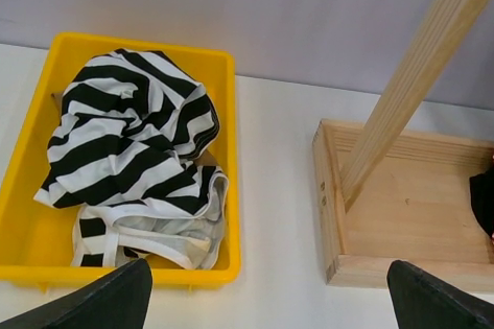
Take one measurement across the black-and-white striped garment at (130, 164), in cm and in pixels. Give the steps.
Physical size ~ 23.5 cm
Endpoints: (129, 255), (133, 51)
Apparent size = sqrt((133 - 129)**2 + (255 - 51)**2) = 204 px
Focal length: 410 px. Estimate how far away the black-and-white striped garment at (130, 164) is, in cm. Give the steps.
Depth = focal length * physical size / apparent size = 410 * 23.5 / 204 = 47.2 cm
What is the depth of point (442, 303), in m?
0.105
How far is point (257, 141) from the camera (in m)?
0.604
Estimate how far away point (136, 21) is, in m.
0.586
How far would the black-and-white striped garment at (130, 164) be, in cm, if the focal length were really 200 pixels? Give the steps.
Depth = focal length * physical size / apparent size = 200 * 23.5 / 204 = 23.0 cm
